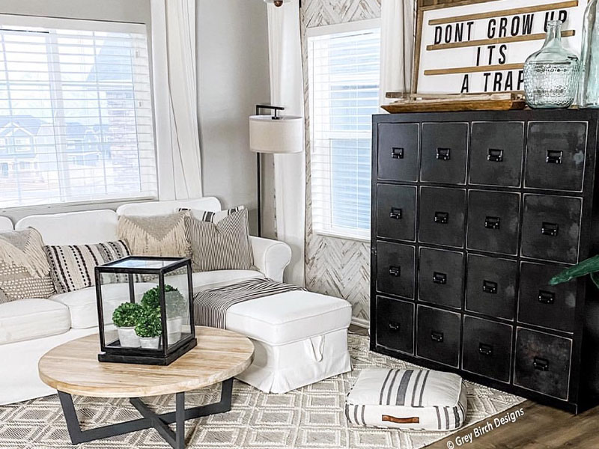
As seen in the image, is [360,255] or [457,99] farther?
[360,255]

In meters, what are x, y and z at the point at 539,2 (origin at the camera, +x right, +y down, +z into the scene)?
(1.22, -1.12, 3.36)

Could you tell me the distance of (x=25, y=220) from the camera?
3.78 meters

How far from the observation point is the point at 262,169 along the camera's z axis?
511 cm

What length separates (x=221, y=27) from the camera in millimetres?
4755

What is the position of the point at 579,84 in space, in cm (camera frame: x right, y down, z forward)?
(130, -65, 308)

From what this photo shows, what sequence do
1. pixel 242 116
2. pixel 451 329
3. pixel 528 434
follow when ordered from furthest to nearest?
pixel 242 116 → pixel 451 329 → pixel 528 434

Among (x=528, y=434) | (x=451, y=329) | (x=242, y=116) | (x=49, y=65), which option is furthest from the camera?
(x=242, y=116)

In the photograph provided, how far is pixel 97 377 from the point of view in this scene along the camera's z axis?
2.57 m

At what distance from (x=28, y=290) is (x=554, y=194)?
265 cm

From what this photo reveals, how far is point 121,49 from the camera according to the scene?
172 inches

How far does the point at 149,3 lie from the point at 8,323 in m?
2.34

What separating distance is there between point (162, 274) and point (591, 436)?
1.92 m

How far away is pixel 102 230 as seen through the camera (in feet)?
13.1

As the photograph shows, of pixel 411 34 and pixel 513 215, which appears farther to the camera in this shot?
pixel 411 34

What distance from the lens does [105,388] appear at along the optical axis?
2.47 meters

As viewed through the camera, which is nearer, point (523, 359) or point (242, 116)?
point (523, 359)

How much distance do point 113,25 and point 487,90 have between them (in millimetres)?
2387

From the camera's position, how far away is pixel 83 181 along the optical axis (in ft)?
14.2

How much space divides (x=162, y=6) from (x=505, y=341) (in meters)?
3.02

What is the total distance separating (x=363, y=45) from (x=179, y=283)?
2236 mm

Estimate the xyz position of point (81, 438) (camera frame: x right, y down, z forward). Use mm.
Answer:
(-919, 907, 2809)

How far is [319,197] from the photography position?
15.7 ft
